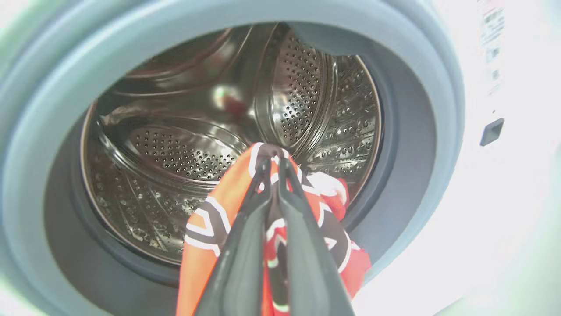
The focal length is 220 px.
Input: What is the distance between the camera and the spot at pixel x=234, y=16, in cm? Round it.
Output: The camera is 9 centimetres from the spot at pixel x=234, y=16.
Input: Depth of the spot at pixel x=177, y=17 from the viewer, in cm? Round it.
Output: It's 8 centimetres away.
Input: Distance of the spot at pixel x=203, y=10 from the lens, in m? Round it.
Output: It's roughly 0.08 metres from the lens.
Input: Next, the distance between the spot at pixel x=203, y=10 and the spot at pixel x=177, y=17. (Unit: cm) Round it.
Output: Looks like 1 centimetre.
